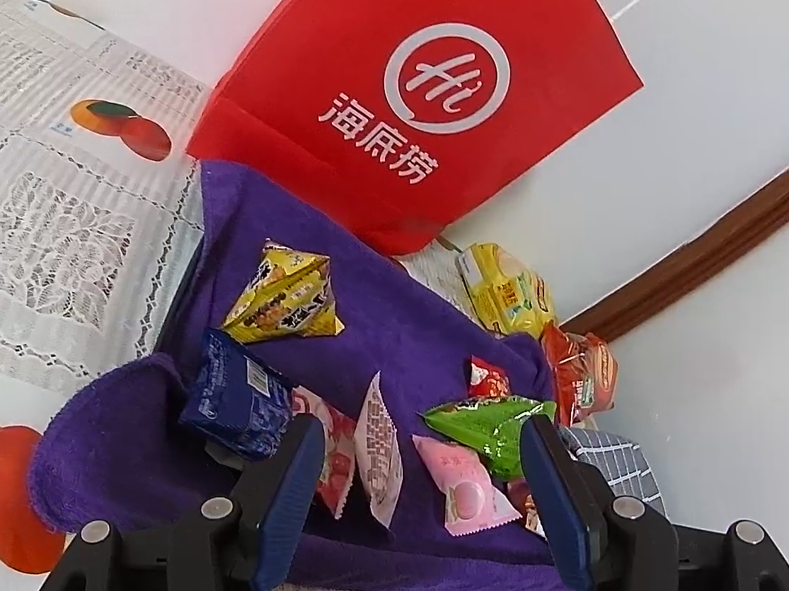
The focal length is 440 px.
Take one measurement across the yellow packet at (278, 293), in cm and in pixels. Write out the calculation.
Real size ≈ 4.9 cm
Edges: (274, 242), (283, 336)
Size in the image = √((283 − 274)² + (336 − 242)²) = 94 px
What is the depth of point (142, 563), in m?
0.060
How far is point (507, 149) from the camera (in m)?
0.310
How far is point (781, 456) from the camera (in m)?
0.457
